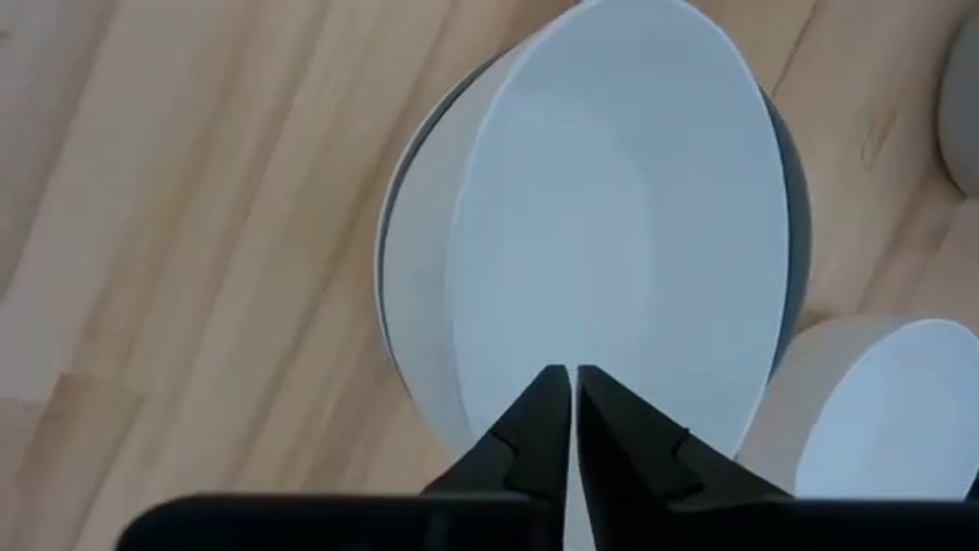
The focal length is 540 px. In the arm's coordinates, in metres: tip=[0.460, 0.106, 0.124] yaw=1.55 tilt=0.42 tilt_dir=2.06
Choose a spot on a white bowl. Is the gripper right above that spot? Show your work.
White bowl: at (869, 431)
Spot straight below the gripper: (444, 305)
Offset right in the image ~ 0.287 m
Offset up in the image ~ -0.103 m
Image right, in the arm's axes = (cos(yaw), sin(yaw)) = (cos(1.55), sin(1.55)) = (0.021, 1.000)
Image up, in the arm's axes = (-sin(yaw), cos(yaw)) = (-1.000, 0.021)
Move = offset right * image right + offset up * image up = 0.287 * (0.021, 1.000) + (-0.103) * (-1.000, 0.021) = (0.109, 0.285) m
Target = tip + move = (0.460, 0.106) + (0.109, 0.285) = (0.569, 0.391) m
Distance to move = sqrt(0.109**2 + 0.285**2) = 0.305 m
Lined up (within 0.02 m)? 0.305 >= 0.02, so no
